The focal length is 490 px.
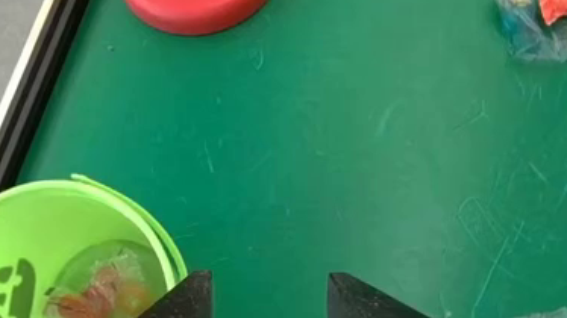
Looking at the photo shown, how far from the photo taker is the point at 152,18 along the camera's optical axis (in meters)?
0.40

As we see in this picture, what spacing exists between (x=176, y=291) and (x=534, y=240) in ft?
1.12

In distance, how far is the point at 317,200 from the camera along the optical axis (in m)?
0.38

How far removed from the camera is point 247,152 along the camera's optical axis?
38.8cm

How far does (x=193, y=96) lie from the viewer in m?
0.40

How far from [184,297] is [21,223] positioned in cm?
25.1

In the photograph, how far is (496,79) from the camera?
15.85 inches

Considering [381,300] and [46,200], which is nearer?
[381,300]

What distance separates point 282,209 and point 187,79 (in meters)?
0.13

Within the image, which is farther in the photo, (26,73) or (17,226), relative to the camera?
(26,73)

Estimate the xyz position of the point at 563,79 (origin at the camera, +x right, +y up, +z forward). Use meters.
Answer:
(0.209, 0.058, 0.401)

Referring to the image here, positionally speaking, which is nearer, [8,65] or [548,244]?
[548,244]

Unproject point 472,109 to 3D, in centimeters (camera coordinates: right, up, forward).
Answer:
(14.1, 3.6, 39.6)

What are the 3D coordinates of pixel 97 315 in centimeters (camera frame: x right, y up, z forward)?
(-13.2, -11.1, 32.7)

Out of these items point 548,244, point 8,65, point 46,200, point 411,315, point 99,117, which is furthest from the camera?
point 8,65

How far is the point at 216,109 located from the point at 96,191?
0.15m

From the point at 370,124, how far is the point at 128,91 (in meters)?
0.20

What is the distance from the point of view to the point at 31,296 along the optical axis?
33.1 centimetres

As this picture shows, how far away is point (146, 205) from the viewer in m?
0.38

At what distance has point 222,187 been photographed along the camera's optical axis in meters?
0.38

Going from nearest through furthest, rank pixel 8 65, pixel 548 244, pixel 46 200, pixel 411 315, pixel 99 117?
pixel 411 315, pixel 46 200, pixel 548 244, pixel 99 117, pixel 8 65

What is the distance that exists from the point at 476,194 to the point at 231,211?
7.16 inches

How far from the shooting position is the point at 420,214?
37.3 cm
